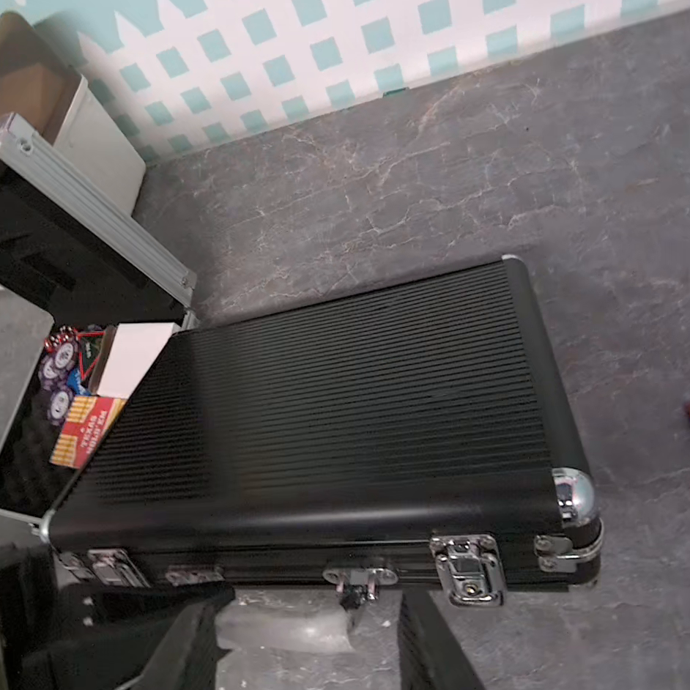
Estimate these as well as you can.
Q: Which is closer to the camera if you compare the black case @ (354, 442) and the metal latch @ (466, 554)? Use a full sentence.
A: The nearer to the camera, of the black case @ (354, 442) and the metal latch @ (466, 554), is the metal latch.
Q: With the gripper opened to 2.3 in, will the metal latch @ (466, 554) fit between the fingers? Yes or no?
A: yes
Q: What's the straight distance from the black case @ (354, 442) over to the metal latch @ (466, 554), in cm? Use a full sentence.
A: Measured in 3D, the distance from the black case @ (354, 442) to the metal latch @ (466, 554) is 6.8 cm.
